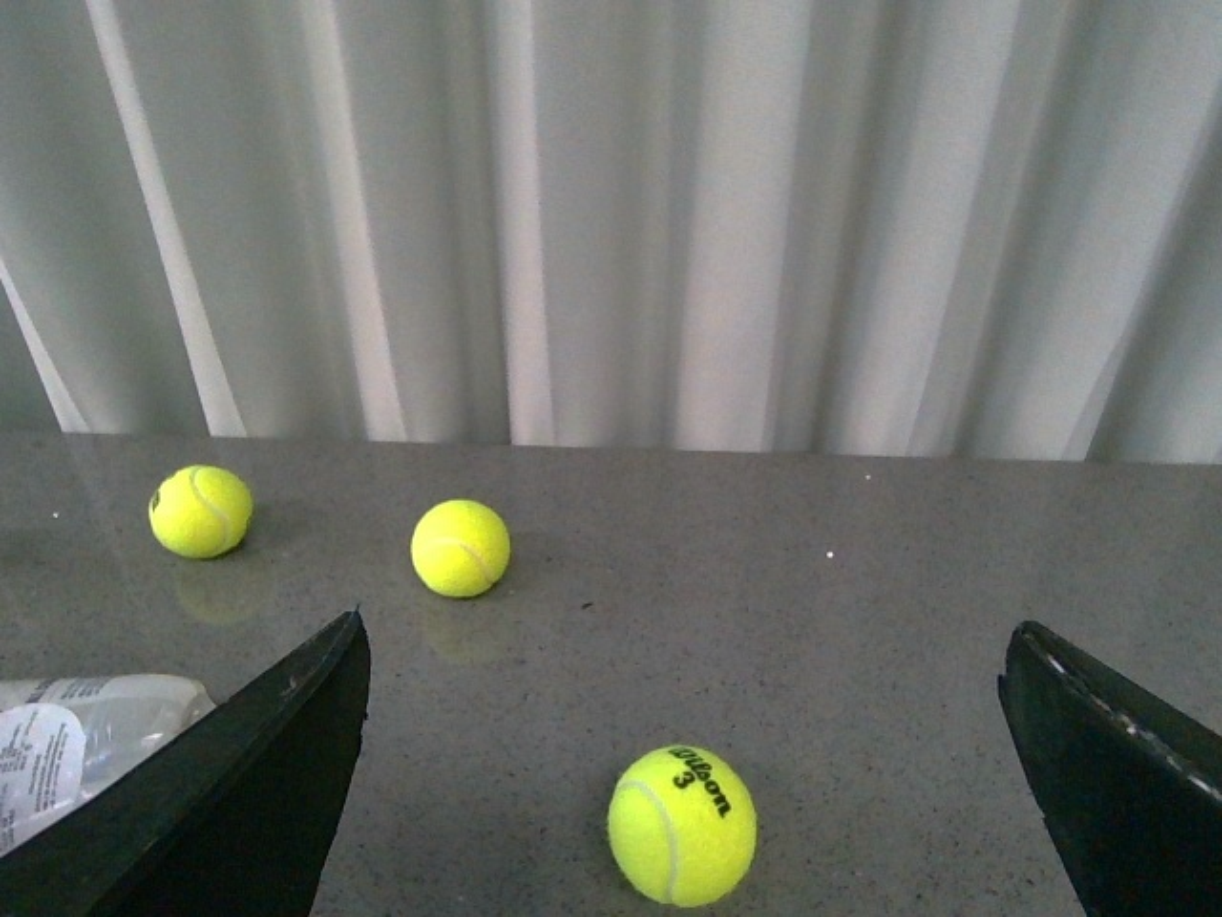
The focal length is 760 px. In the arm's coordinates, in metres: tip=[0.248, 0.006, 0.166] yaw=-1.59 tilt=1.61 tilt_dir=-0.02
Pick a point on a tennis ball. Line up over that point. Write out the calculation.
Tennis ball: at (680, 820)
Spot straight below the gripper: below the image
Offset right in the image ≈ 0.016 m
Offset up in the image ≈ 0.134 m
Image right, in the arm's axes = (cos(yaw), sin(yaw)) = (cos(-1.59), sin(-1.59)) = (-0.019, -1.000)
Image up, in the arm's axes = (-sin(yaw), cos(yaw)) = (1.000, -0.019)
Move = offset right × image right + offset up × image up = 0.016 × (-0.019, -1.000) + 0.134 × (1.000, -0.019) = (0.134, -0.019) m
Goal = tip + move = (0.248, 0.006) + (0.134, -0.019) = (0.382, -0.013) m
Distance to move = √(0.134² + (-0.019)²) = 0.135 m
Lined up already (within 0.02 m)? 0.135 ≥ 0.02, so no
